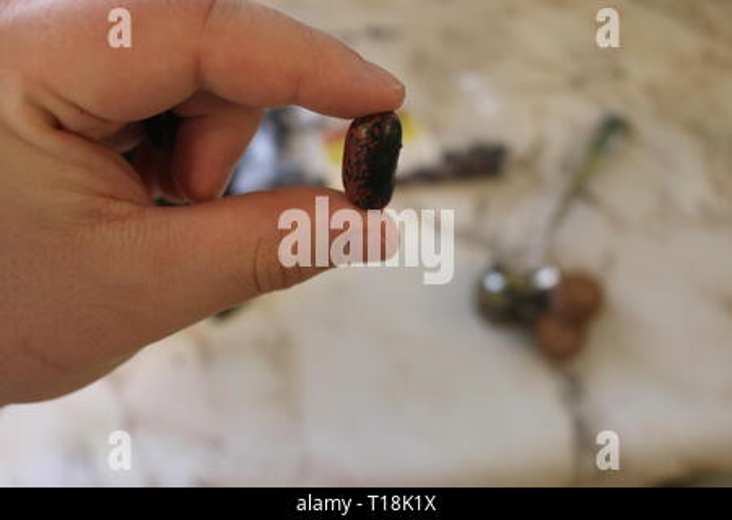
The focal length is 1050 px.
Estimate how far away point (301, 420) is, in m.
0.319
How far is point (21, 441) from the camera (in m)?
0.317
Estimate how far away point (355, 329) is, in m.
0.340
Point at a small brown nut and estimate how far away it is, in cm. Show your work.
Location: (371, 160)
Edges: (365, 208), (379, 114)
Size in pixels = √((379 - 365)² + (208 - 114)²) = 95 px
Real size ≈ 2.2 cm
Distance from the camera = focal length × real size / size in pixels = 1050 × 2.2 / 95 = 24.3 cm
